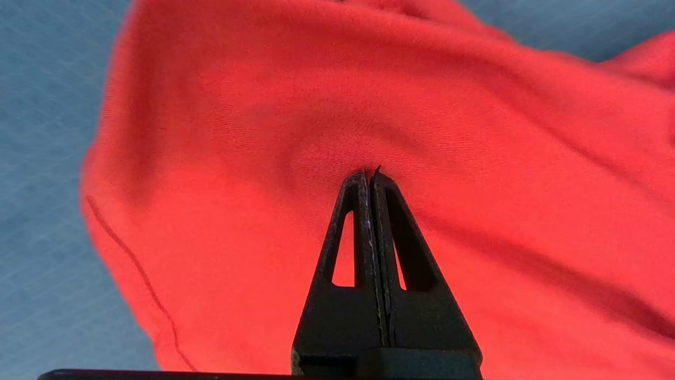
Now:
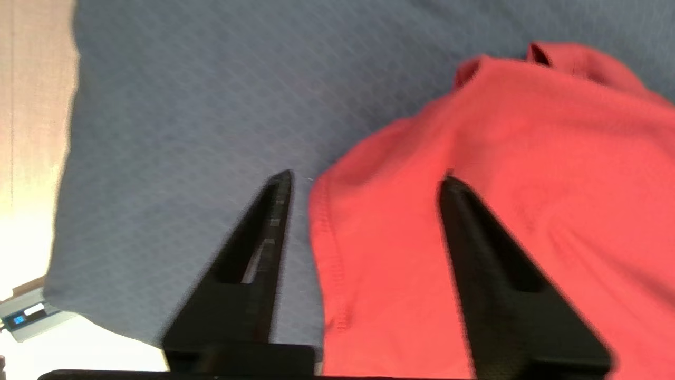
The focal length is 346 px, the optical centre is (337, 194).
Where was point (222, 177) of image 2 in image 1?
out of view
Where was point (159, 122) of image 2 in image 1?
out of view
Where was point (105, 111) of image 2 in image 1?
out of view
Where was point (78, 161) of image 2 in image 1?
out of view
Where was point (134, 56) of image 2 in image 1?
out of view
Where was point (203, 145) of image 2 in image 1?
out of view
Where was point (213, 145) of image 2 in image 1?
out of view
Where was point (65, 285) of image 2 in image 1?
out of view
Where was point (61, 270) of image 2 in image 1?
out of view
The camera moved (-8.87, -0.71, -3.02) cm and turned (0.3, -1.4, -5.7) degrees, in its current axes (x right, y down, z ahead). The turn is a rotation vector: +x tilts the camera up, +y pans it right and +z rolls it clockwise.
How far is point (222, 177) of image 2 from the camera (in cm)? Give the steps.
In image 1: out of view, so can't triangulate
Depth ≈ 18.3 cm
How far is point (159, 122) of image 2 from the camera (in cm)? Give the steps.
In image 1: out of view, so can't triangulate
Depth ≈ 17.8 cm
